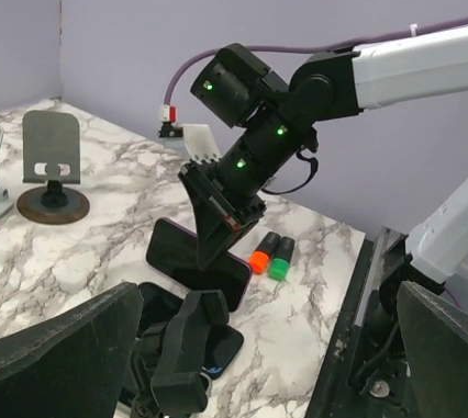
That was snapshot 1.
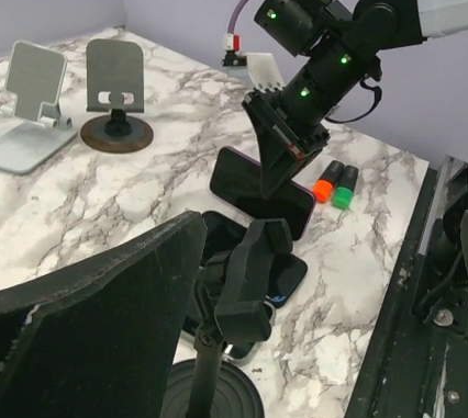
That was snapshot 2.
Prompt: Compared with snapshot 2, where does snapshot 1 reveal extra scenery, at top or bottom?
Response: Top

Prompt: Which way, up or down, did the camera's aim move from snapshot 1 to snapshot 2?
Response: Down

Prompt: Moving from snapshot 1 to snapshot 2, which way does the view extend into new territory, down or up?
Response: Down

